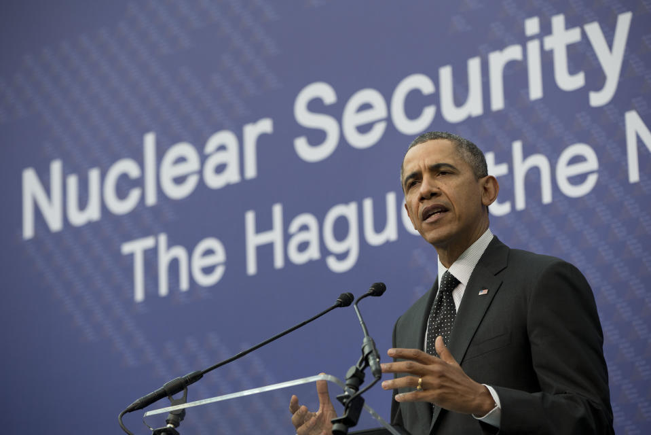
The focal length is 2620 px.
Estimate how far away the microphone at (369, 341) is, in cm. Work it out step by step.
Edges: (380, 282), (374, 377)
Real size across the view ≈ 17.5 cm
Size in the image = √((380 - 374)² + (377 - 282)²) = 95 px
Depth = focal length × real size / size in the image = 2620 × 17.5 / 95 = 482.6 cm
